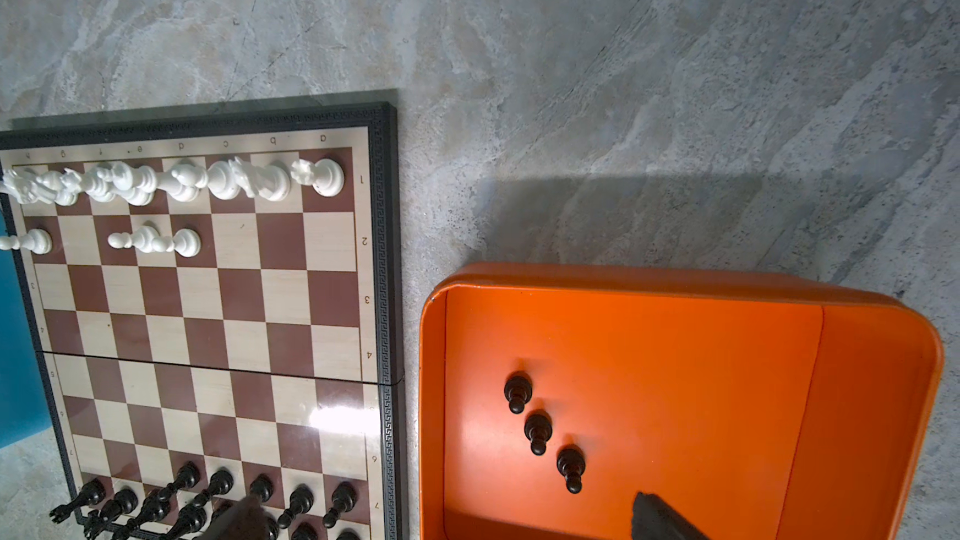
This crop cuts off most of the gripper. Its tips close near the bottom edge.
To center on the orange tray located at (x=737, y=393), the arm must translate right.
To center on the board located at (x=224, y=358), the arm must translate left.
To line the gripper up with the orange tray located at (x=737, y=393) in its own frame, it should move 150 millimetres to the right and 36 millimetres down.
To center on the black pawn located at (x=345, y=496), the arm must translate left.
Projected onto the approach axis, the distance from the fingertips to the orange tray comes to 87 millimetres.
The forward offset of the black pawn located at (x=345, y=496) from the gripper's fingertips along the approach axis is 99 millimetres.
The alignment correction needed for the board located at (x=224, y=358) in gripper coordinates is 143 millimetres to the left and 51 millimetres down.
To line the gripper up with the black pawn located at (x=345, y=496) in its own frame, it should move 62 millimetres to the left and 120 millimetres down.
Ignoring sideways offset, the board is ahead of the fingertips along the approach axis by 142 millimetres.
